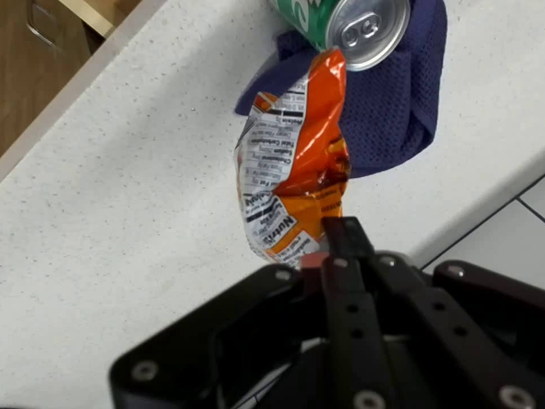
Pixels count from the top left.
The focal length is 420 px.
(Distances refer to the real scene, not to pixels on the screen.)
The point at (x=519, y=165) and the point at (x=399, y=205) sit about 0.218 m from each other.
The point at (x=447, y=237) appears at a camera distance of 0.704 m.
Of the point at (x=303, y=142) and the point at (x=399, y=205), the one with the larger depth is the point at (x=399, y=205).
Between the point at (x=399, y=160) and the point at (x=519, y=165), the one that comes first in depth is the point at (x=399, y=160).
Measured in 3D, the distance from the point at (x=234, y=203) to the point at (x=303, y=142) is 0.275 m.
